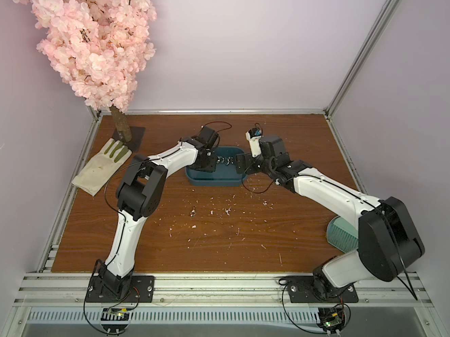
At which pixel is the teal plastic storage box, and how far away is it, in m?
(225, 156), 1.045 m
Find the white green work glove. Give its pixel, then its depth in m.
(106, 162), 1.047 m
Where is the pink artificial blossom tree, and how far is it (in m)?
(95, 39), 0.684 m
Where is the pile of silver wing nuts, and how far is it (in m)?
(226, 160), 1.043 m
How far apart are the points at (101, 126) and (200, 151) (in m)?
0.66
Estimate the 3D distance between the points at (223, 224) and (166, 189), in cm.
25.7
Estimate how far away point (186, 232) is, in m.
0.87
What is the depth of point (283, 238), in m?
0.85
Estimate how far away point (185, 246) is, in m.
0.83
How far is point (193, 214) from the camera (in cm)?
89.2
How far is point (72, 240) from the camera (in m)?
0.86
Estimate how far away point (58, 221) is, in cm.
94.4
